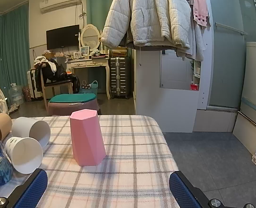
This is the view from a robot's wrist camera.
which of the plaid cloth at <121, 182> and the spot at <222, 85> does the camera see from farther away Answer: the spot at <222, 85>
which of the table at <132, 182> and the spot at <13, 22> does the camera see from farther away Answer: the spot at <13, 22>
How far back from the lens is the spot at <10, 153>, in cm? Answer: roughly 19cm
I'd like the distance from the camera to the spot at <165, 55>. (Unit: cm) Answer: roughly 141cm
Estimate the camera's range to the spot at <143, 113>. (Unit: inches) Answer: roughly 55in
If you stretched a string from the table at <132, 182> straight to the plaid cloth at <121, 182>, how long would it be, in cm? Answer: roughly 2cm
